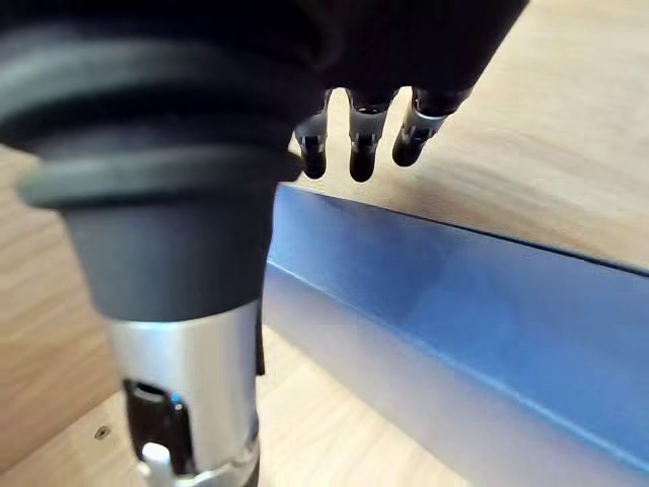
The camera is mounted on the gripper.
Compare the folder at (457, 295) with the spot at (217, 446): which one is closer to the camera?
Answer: the spot at (217, 446)
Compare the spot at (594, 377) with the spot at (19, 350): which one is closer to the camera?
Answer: the spot at (594, 377)
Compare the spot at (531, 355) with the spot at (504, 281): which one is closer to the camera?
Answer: the spot at (531, 355)
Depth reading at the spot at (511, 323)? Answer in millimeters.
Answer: approximately 111 mm
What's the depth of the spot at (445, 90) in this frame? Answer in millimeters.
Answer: approximately 95 mm
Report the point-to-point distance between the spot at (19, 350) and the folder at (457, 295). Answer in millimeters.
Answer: approximately 335 mm
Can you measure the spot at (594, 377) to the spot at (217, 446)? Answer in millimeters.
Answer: approximately 109 mm
